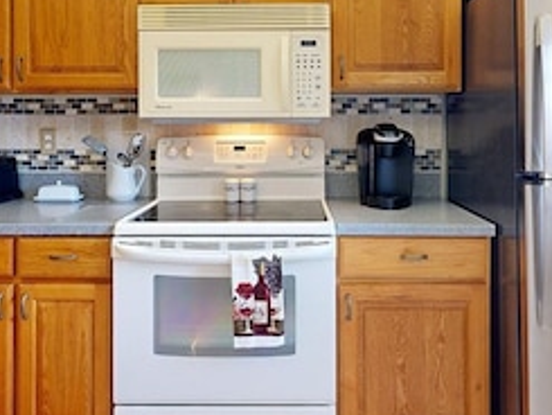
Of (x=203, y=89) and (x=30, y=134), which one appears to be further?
(x=30, y=134)

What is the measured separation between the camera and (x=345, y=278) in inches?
86.3

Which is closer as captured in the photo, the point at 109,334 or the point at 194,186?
the point at 109,334

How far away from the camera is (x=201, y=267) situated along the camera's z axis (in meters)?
2.11

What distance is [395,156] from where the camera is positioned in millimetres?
2491

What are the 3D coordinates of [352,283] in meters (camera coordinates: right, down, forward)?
(0.26, 0.26, 2.19)

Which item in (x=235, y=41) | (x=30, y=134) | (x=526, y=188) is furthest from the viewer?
(x=30, y=134)

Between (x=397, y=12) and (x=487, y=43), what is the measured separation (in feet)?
1.41

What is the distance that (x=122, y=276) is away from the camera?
7.03 feet

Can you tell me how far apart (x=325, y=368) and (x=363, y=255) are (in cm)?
40

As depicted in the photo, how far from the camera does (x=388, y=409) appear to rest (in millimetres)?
2206

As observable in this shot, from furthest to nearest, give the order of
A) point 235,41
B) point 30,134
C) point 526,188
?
point 30,134 → point 235,41 → point 526,188

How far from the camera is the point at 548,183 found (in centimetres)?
187

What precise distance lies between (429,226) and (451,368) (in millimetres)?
491

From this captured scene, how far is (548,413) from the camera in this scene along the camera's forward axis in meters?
1.92

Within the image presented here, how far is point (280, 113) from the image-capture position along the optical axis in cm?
240

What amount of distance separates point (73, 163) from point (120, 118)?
0.95 ft

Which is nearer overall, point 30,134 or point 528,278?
point 528,278

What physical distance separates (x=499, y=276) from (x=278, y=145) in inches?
42.7

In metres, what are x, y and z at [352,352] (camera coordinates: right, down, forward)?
(0.26, 0.49, 2.20)

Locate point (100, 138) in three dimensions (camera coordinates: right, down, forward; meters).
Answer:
(-0.77, -0.30, 2.86)

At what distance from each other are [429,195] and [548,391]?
1106mm

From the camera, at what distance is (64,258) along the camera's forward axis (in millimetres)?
2188
